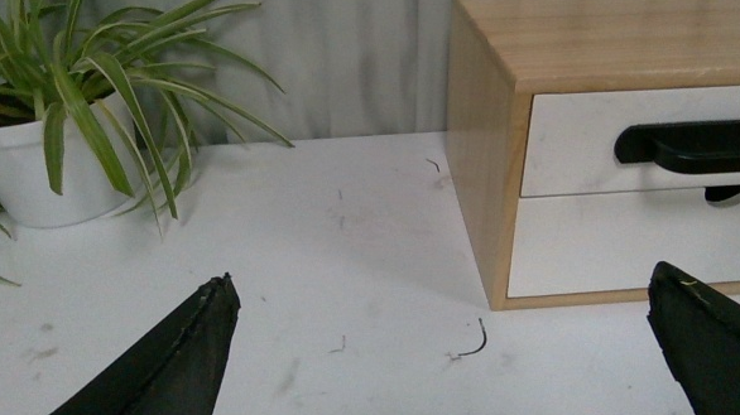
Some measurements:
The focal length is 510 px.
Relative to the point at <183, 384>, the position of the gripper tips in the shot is higher.
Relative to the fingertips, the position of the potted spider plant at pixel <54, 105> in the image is higher.
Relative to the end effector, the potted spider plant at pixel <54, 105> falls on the left.
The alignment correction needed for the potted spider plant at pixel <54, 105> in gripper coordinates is 11.4 inches to the left and 4.0 inches down.
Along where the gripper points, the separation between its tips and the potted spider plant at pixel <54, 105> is 12.5 inches.
